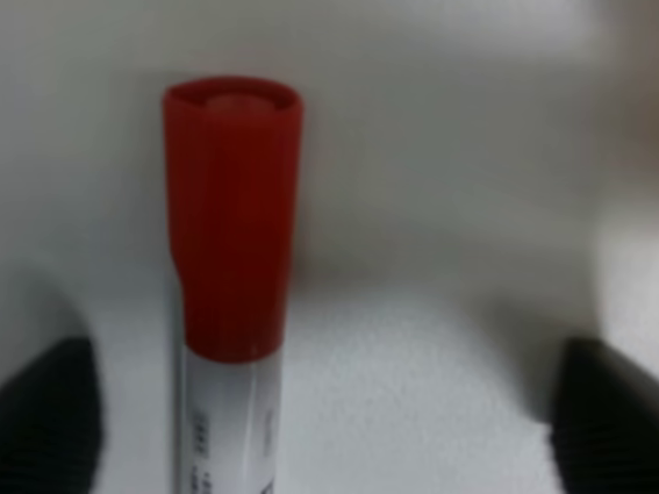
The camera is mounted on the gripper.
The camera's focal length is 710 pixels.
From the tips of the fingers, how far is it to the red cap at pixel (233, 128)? Something like 57 mm.
